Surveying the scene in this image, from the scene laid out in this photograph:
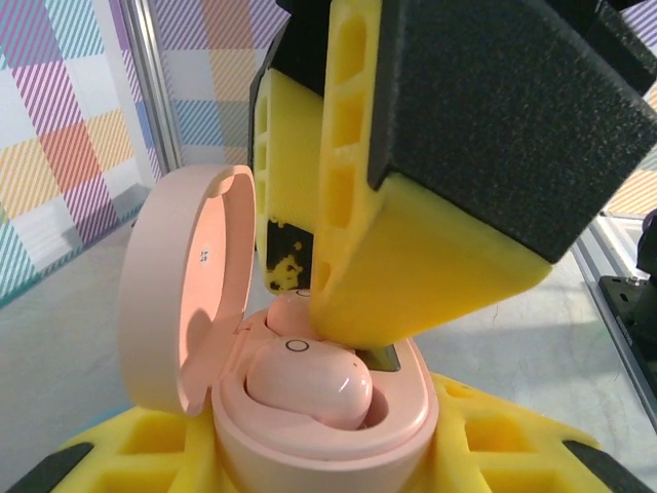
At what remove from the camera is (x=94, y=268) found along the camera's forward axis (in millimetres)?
572

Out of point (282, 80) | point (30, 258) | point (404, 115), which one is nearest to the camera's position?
point (404, 115)

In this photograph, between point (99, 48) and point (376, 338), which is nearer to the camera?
point (376, 338)

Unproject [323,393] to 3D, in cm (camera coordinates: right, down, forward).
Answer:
(0.0, 2.2, 6.1)

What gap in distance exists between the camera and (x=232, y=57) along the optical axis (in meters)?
0.710

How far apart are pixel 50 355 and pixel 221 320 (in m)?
0.438

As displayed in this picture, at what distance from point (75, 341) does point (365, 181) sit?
0.496 m

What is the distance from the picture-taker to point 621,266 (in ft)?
1.760

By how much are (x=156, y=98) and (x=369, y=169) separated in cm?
82.2

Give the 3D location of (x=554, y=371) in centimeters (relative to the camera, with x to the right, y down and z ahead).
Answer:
(22.7, 12.1, 39.1)

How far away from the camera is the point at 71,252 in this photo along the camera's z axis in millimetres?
633

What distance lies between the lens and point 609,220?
0.647 m

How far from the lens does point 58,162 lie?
0.597 m

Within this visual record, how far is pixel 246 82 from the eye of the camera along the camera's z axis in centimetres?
72.8

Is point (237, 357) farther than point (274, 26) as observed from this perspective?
No

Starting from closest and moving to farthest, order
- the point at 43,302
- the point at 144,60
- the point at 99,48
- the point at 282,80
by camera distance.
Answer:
the point at 282,80, the point at 43,302, the point at 99,48, the point at 144,60

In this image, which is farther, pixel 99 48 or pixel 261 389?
pixel 99 48

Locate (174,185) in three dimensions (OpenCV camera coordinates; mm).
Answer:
(-22, -9, 61)

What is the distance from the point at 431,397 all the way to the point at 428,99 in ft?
0.157

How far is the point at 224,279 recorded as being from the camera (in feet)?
0.329

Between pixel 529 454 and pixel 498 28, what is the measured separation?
0.058 metres

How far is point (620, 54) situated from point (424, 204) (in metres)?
0.046

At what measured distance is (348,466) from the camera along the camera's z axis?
0.176ft
